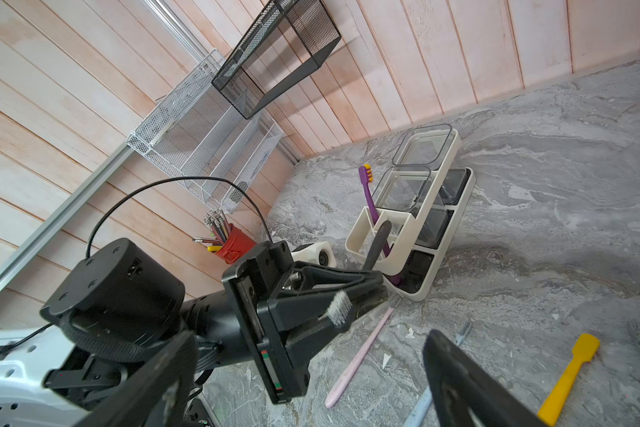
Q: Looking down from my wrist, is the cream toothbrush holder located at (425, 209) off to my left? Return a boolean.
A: False
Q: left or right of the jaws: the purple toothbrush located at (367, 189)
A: It's right for the purple toothbrush located at (367, 189).
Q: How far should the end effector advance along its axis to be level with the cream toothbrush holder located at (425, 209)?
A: Roughly 9.3 in.
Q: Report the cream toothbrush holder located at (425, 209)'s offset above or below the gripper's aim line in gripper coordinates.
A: The gripper should go 2.5 in down.
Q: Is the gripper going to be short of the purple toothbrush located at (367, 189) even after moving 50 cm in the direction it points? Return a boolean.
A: False
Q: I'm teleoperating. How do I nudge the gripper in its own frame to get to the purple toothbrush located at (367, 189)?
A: Go 3.1 in right, 1.9 in down and 10.5 in forward.
